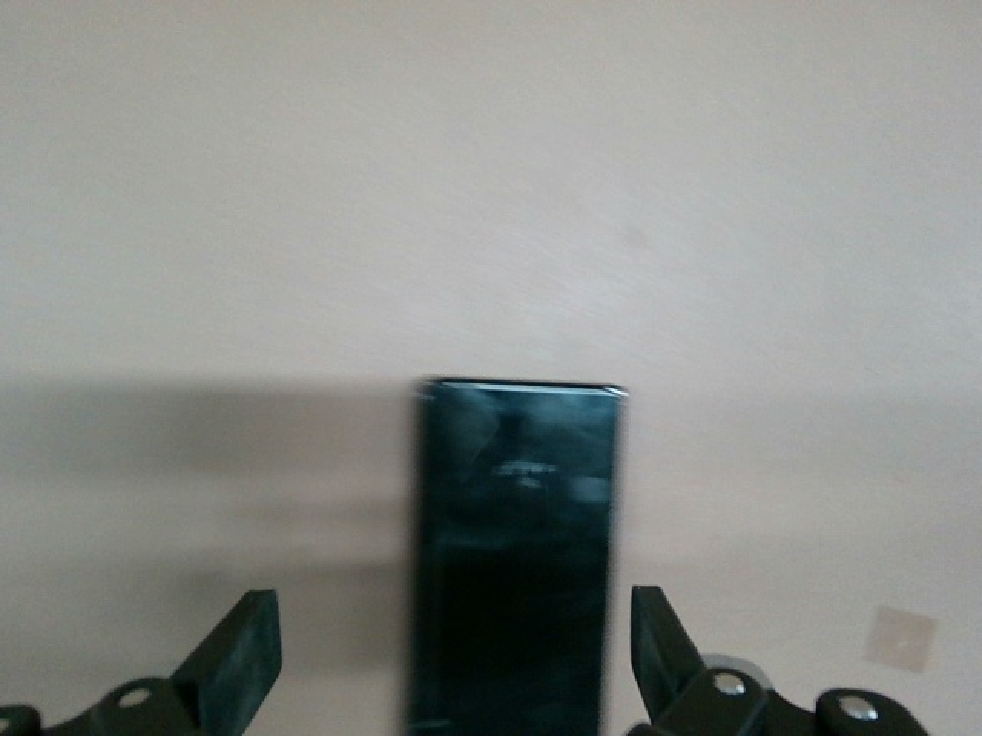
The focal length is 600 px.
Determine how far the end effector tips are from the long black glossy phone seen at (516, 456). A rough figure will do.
Approximately 7 cm
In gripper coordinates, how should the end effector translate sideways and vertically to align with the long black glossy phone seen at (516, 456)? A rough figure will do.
2 cm to the right and 3 cm up
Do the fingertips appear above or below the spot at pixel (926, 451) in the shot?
Below
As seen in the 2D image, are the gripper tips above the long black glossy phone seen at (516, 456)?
No
